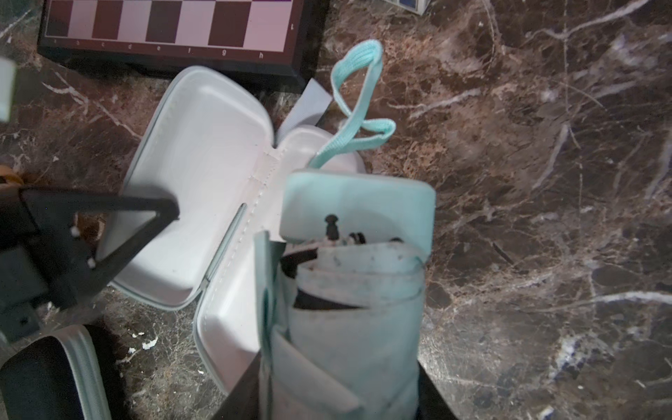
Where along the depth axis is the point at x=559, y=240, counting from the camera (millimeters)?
151 millimeters
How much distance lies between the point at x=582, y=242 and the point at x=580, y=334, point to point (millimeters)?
54 millimeters
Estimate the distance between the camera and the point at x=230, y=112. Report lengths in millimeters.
180 millimeters
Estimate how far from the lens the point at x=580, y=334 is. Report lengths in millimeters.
148 millimeters
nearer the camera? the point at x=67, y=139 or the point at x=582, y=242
the point at x=582, y=242
